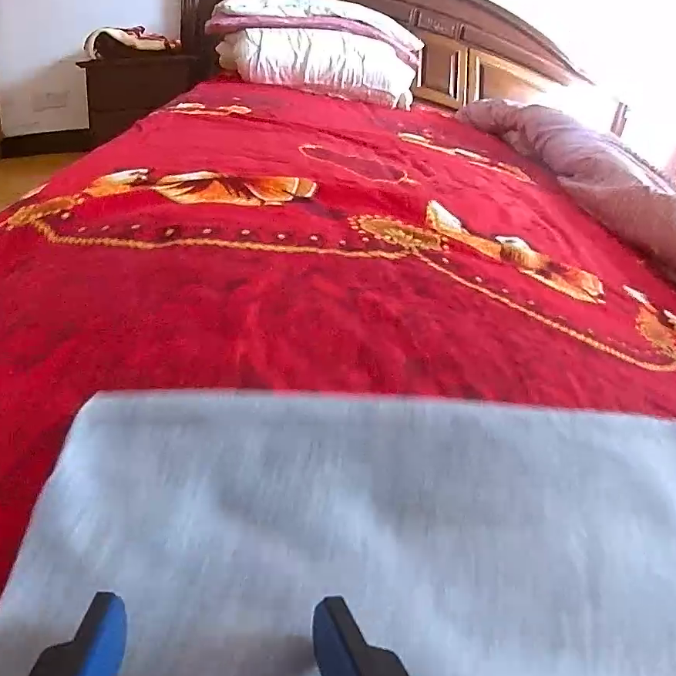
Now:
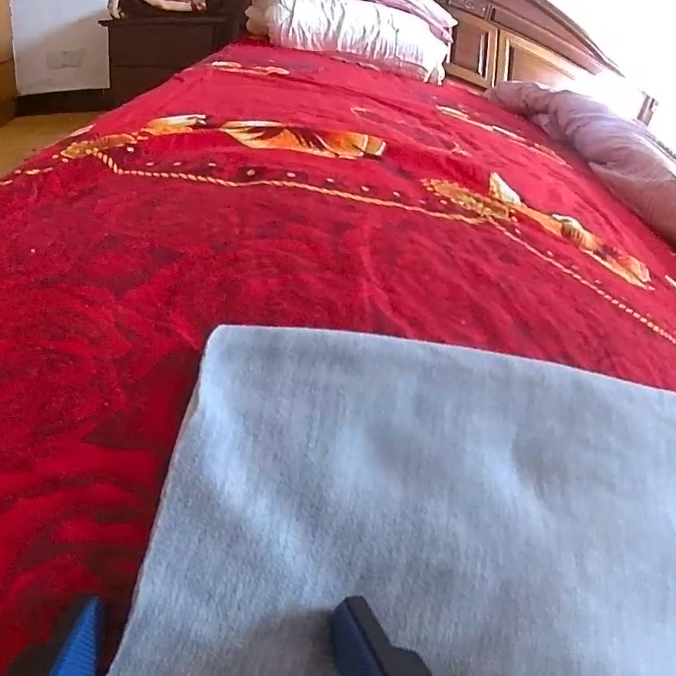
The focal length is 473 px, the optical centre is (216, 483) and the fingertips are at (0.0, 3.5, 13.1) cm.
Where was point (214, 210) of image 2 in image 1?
[124, 277]
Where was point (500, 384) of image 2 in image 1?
[359, 429]
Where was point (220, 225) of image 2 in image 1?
[124, 292]
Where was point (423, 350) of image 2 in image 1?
[277, 404]
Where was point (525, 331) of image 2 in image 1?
[420, 367]
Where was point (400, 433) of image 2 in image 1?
[244, 484]
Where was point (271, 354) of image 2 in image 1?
[130, 421]
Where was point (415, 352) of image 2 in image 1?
[267, 407]
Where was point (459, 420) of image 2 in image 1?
[309, 467]
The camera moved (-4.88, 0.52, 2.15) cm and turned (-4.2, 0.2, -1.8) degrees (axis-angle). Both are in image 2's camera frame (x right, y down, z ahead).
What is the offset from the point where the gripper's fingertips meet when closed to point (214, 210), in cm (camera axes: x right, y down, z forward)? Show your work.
Match in image 1: (124, 277)
Lens distortion: too large to triangulate
Estimated depth ≈ 21.4 cm
Right of the camera ≈ -0.1 cm
Down from the camera ≈ -14.0 cm
From the fingertips = (right, down, depth) − fingertips = (-0.1, -14.0, 21.4) − (0.0, 3.5, 13.1) = (-0.1, -17.5, 8.3) cm
Between the fingers? no
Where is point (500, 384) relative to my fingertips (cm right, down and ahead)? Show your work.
Match in image 1: (359, 429)
Lens distortion: too large to triangulate
Estimated depth ≈ 14.6 cm
Right of the camera ≈ 10.3 cm
Down from the camera ≈ -3.6 cm
From the fingertips = (right, down, depth) − fingertips = (10.3, -3.6, 14.6) − (0.0, 3.5, 13.1) = (10.3, -7.1, 1.5) cm
Between the fingers? no
